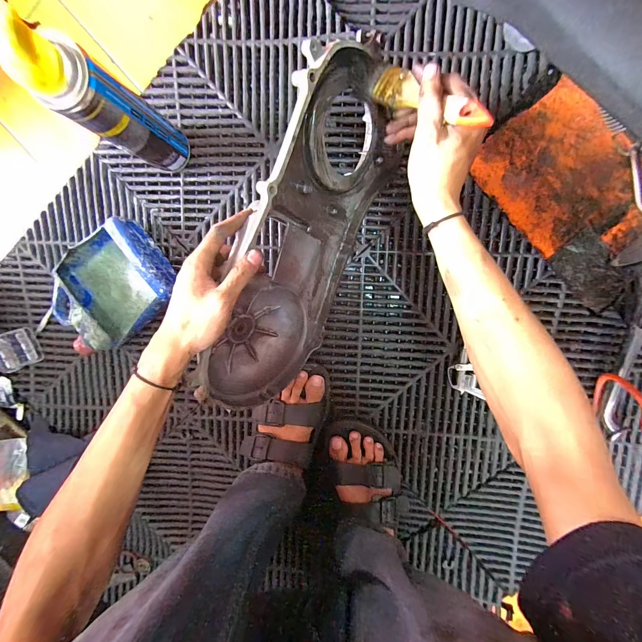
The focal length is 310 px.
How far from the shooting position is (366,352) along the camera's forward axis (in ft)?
1.618

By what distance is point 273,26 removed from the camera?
1.416ft

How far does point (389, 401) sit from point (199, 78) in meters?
0.569

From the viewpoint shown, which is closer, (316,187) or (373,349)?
(316,187)

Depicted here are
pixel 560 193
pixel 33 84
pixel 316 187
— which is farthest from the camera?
pixel 560 193

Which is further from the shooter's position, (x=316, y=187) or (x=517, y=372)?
(x=316, y=187)

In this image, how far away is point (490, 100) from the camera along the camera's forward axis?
1.389 ft

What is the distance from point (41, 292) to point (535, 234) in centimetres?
81.1

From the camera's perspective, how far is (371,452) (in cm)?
48.1

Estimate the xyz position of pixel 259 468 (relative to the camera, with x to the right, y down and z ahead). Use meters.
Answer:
(-0.087, 0.207, 0.428)

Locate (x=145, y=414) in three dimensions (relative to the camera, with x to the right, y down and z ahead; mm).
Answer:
(-166, 89, 290)

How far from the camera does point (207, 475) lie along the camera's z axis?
0.550m

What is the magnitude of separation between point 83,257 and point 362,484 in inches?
22.03

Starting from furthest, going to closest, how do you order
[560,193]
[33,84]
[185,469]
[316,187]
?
1. [185,469]
2. [560,193]
3. [316,187]
4. [33,84]

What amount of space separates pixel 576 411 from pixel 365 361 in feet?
0.933

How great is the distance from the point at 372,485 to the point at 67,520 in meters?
0.372

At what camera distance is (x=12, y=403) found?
21.65 inches

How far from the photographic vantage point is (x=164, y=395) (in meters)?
0.300

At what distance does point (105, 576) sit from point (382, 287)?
18.19 inches

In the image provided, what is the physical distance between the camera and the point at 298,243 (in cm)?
37.0

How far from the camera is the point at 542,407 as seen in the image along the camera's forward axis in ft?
0.830

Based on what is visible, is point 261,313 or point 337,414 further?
point 337,414

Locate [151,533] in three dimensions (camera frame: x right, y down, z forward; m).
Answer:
(-0.308, 0.386, 0.555)
